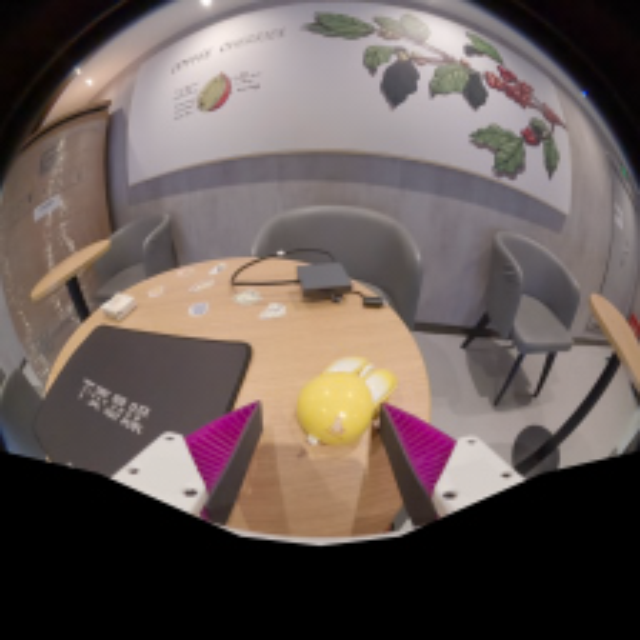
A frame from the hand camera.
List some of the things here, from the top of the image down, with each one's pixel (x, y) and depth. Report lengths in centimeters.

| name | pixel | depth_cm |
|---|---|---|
| gray chair | [375, 250] | 105.9 |
| gray chair | [141, 250] | 145.5 |
| black hub with cable | [332, 281] | 35.0 |
| small sticker | [247, 298] | 36.6 |
| small white box | [118, 307] | 31.4 |
| small sticker | [272, 310] | 34.2 |
| yellow bunny toy | [335, 410] | 16.9 |

